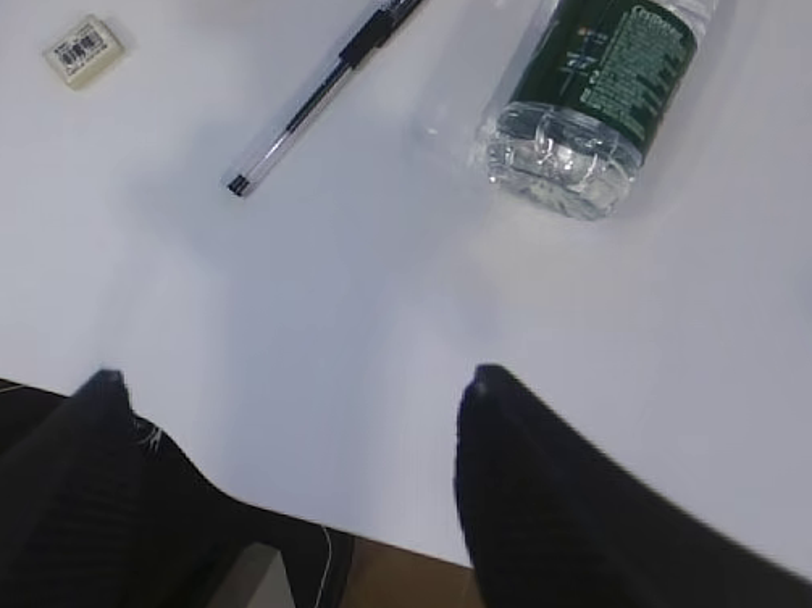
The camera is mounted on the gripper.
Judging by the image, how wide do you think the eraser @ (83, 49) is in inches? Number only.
1.3
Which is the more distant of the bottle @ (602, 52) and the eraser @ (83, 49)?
eraser
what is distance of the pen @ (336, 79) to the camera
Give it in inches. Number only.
14.9
